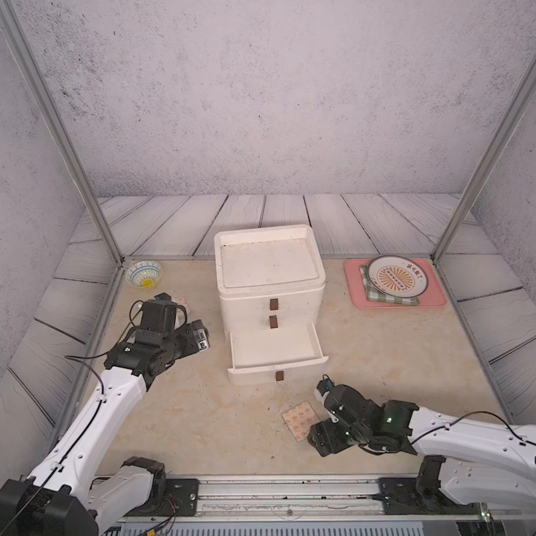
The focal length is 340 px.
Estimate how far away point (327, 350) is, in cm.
99.8
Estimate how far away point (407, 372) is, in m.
0.947
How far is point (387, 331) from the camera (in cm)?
104.2
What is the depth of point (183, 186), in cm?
106.1
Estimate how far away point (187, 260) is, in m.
1.260
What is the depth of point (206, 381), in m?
0.929
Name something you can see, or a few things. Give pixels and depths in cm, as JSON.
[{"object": "pink plastic tray", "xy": [355, 289], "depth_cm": 113.2}, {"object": "green checkered cloth", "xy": [372, 293], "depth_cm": 110.5}, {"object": "small patterned bowl", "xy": [144, 274], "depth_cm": 117.2}, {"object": "white patterned plate", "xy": [395, 276], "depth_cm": 116.0}]
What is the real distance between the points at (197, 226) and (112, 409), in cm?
79.4
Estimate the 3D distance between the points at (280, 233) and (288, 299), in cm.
19.9
